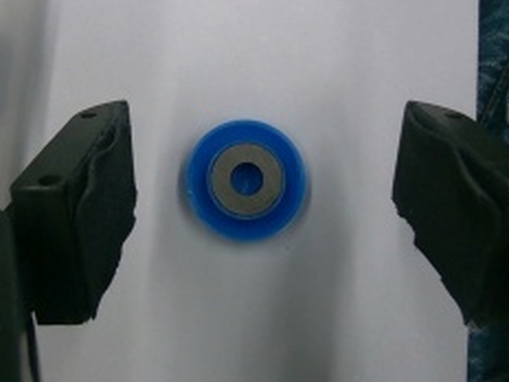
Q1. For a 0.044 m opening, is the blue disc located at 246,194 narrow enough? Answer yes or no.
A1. yes

